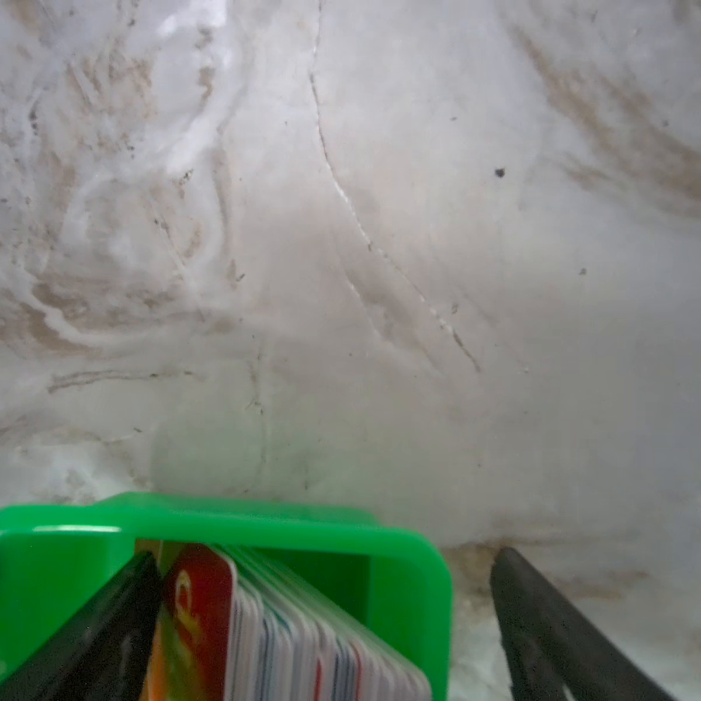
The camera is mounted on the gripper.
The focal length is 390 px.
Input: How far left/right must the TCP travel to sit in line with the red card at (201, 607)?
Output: Relative to the jaws, the side-to-side position of the red card at (201, 607) is 26 millimetres left.
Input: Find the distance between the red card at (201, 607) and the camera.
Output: The distance between the lens and the red card at (201, 607) is 79 millimetres.
